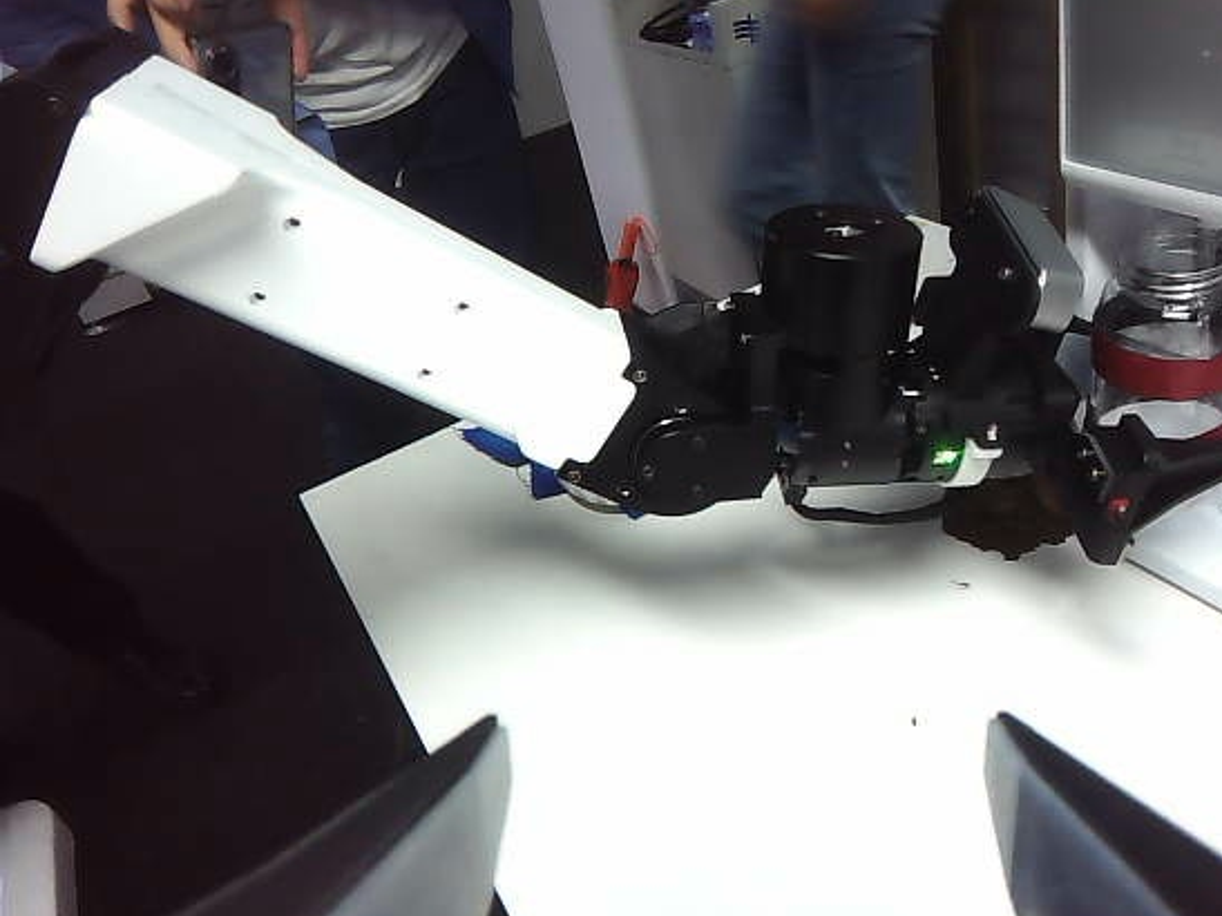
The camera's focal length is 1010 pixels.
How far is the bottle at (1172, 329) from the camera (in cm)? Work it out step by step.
Physical size: about 9.3 cm
Edges: (1172, 220), (1172, 436)
Apparent size = 436 - 220 = 216 px
Depth = focal length * physical size / apparent size = 1010 * 9.3 / 216 = 43.5 cm
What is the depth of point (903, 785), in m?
0.47
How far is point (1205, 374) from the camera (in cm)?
42.9
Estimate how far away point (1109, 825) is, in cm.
8.2
